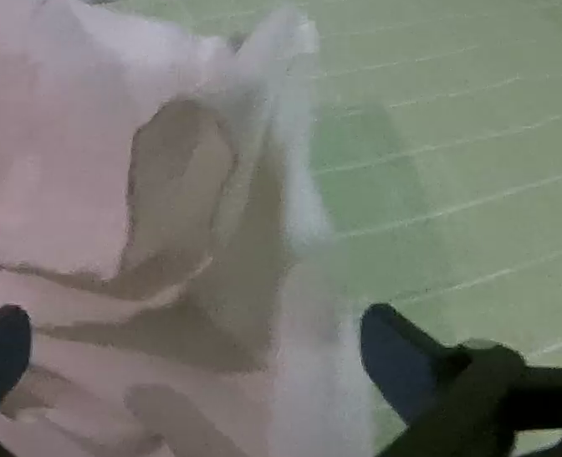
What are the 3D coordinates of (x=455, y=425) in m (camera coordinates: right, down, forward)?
(0.022, 0.025, 0.074)

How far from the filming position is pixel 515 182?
1.111 feet

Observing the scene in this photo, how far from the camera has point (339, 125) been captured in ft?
1.233

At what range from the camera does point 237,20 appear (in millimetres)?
453

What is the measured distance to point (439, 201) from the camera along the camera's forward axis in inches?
13.10

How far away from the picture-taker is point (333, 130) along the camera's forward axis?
14.68 inches

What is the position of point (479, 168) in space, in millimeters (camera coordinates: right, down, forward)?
(116, -32, 347)

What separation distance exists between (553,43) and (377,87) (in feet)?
0.506

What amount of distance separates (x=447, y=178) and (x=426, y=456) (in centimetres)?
29.1

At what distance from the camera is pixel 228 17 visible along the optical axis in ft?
1.504

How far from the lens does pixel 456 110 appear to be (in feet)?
1.251

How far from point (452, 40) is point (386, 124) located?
0.109 meters

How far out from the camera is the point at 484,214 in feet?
1.070

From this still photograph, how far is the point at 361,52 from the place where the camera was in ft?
1.390

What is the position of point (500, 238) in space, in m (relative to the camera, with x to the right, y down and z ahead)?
(0.116, 0.007, 0.315)
